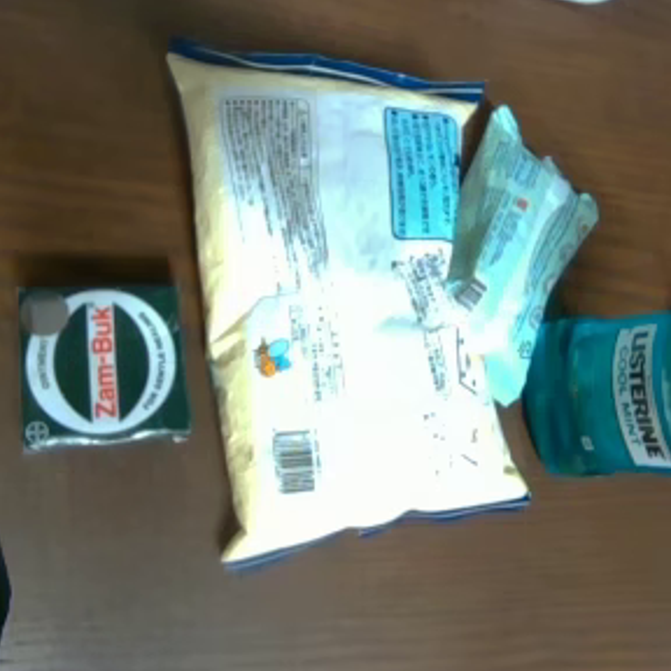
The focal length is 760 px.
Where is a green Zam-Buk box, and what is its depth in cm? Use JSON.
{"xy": [103, 334], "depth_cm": 29.3}
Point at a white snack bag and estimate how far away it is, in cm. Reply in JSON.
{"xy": [325, 136], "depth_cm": 29.5}
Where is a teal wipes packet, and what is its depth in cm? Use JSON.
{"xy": [527, 217], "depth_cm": 36.1}
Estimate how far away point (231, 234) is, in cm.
30.5
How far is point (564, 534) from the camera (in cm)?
37.8
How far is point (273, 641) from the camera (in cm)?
32.1
